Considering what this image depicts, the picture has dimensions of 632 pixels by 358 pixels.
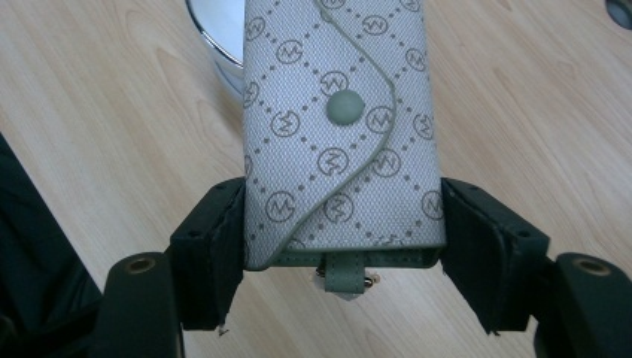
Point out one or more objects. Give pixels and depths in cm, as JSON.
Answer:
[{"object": "patterned pouch", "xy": [339, 134], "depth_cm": 8.5}, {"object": "snap button", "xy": [343, 105], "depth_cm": 8.5}]

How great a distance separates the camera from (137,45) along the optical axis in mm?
260

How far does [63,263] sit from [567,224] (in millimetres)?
425

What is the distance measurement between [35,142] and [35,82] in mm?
48

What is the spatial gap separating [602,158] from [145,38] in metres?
0.40

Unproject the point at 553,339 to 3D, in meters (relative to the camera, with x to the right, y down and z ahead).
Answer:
(0.047, 0.032, 0.063)

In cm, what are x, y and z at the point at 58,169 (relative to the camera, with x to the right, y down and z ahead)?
(-18.9, -0.7, 23.7)

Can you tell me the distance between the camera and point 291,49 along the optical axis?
0.296ft

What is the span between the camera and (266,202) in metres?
0.08

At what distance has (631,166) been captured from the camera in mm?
278

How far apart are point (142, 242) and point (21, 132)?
0.12m

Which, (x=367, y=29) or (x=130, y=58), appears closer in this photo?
(x=367, y=29)

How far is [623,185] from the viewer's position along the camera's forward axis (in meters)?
0.27

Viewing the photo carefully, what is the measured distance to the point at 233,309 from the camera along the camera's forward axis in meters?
0.23

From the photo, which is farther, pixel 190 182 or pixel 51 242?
pixel 51 242

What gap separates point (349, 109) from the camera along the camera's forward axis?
8.5 cm

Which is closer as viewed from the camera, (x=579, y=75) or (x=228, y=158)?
(x=228, y=158)

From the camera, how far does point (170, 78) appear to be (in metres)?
0.26
